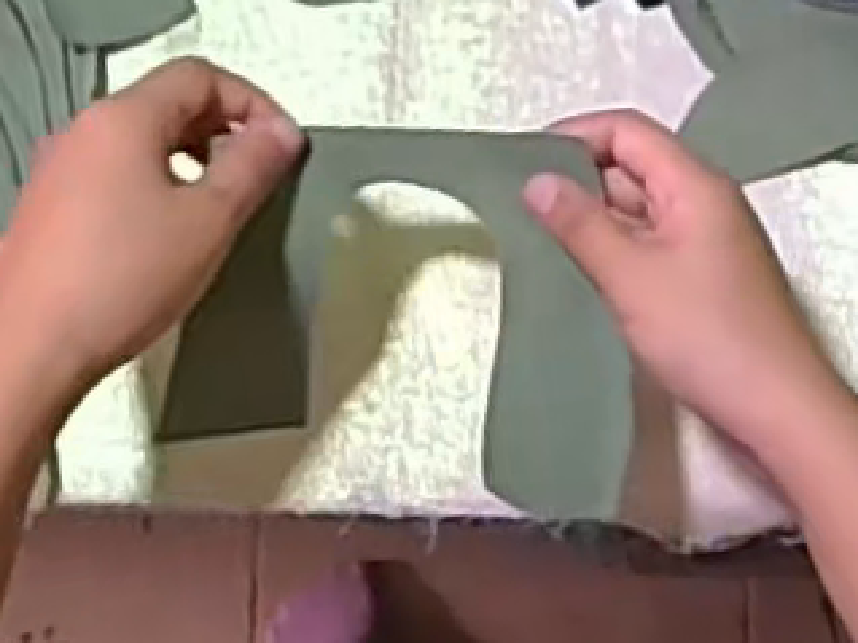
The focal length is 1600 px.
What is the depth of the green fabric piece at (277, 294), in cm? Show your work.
Edges: (163, 397), (634, 397)
Real size ≈ 15.5 cm
Size in the image = 634 - 163 = 471 px
Distance = focal length · real size / size in the image = 1600 · 15.5 / 471 = 52.7 cm
